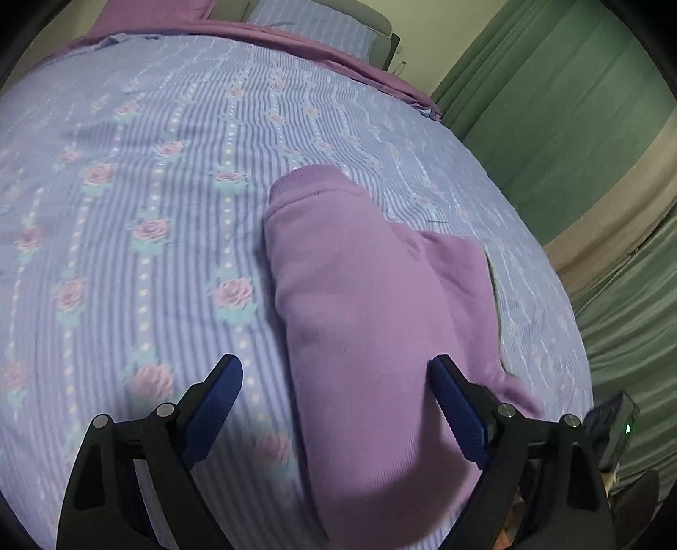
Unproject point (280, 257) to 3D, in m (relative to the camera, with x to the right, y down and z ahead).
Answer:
(-0.026, -0.015, 0.124)

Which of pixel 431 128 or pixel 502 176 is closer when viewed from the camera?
pixel 431 128

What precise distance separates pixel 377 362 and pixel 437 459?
0.05 m

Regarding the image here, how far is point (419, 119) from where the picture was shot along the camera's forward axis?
533mm

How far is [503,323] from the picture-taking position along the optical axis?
24.7cm

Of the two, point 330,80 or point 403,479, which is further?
point 330,80

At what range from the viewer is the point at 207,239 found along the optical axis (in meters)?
0.14

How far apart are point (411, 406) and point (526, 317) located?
0.982 feet

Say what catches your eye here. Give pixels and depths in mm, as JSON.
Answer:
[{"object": "folded purple garment", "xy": [372, 296], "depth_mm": 110}, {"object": "floral striped bedspread", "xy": [148, 190], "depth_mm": 126}]

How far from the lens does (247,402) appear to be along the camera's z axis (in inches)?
4.36

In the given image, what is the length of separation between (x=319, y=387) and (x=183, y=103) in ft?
0.89

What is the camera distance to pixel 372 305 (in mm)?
108

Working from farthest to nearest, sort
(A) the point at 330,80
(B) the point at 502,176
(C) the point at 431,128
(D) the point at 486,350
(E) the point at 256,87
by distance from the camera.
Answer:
(B) the point at 502,176 > (C) the point at 431,128 > (A) the point at 330,80 > (E) the point at 256,87 > (D) the point at 486,350

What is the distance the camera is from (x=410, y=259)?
0.14 meters

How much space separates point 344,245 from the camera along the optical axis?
11.7 centimetres

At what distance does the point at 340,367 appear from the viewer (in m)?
0.10

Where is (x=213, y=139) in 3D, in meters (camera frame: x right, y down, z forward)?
(-0.097, -0.119, 0.169)

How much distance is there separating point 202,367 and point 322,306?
0.07m
